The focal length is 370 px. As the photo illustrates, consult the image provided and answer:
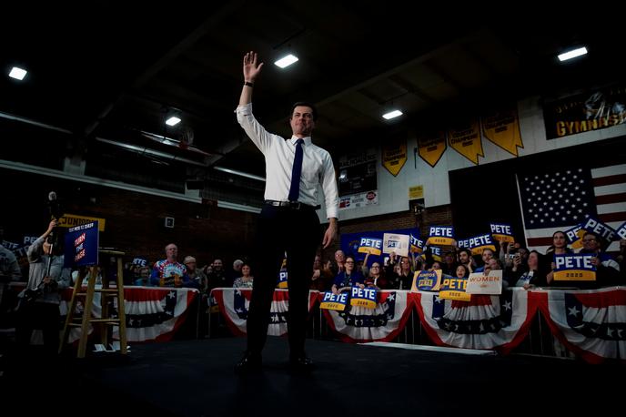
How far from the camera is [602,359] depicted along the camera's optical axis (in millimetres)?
3861

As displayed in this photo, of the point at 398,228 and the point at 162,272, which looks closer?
the point at 162,272

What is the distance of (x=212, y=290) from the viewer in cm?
645

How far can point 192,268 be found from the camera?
23.8 ft

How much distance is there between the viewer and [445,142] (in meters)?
10.3

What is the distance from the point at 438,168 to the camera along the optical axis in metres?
10.3

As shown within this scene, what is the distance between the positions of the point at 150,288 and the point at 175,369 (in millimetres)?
3946

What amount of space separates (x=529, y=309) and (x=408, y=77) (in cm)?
605

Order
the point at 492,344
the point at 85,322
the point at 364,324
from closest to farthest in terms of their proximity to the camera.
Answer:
the point at 85,322, the point at 492,344, the point at 364,324

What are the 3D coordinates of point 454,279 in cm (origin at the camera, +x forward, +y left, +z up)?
(493, -186, -94)

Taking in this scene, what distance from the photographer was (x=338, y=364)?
2281mm

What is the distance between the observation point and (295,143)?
236cm

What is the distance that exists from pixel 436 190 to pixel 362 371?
8.85 m

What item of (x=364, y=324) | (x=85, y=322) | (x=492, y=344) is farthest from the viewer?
(x=364, y=324)

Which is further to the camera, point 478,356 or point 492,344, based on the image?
point 492,344

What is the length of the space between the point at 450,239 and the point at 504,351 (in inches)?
95.1

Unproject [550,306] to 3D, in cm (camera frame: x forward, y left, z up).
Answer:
(431, -273, -112)

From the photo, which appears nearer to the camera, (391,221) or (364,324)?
(364,324)

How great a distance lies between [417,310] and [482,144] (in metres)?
5.98

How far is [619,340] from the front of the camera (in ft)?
12.4

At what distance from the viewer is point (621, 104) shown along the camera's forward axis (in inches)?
302

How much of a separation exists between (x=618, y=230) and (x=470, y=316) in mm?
2297

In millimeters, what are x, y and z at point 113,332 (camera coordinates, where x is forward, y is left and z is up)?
(5008, 2668, -1659)
